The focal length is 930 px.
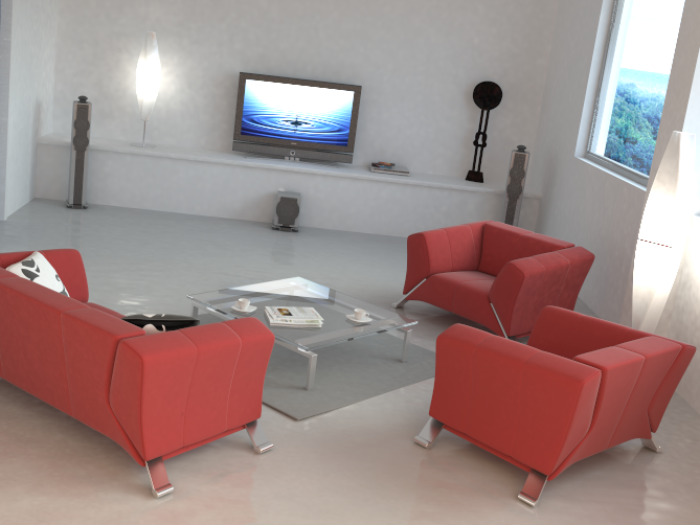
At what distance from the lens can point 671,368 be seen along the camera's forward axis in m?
5.17

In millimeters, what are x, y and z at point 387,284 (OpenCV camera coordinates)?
(334, 200, 8327)

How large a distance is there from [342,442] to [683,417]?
2.42 meters

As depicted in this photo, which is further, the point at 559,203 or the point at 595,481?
the point at 559,203

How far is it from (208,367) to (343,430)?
1.12 meters

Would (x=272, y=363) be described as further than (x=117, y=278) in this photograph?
No

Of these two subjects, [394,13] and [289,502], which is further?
[394,13]

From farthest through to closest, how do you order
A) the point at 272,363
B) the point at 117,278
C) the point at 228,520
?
the point at 117,278, the point at 272,363, the point at 228,520

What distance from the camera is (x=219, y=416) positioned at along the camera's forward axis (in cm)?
464

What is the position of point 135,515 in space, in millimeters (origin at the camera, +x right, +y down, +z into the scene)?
(-952, 1121, 4096)

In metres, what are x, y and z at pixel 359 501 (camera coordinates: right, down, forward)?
(0.04, 1.15, 4.49)

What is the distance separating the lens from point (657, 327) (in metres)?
6.80

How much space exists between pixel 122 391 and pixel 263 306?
2.13 metres

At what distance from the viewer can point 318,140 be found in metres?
10.3

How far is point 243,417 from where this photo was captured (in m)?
4.80

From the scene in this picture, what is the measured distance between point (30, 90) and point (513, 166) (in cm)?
506

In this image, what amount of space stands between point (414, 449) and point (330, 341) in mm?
965

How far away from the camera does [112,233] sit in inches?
348

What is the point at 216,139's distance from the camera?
1052 cm

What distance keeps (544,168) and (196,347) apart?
22.1 feet

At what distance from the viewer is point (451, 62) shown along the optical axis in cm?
1047

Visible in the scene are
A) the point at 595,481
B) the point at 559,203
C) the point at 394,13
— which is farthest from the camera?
the point at 394,13

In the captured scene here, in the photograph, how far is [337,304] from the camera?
654cm
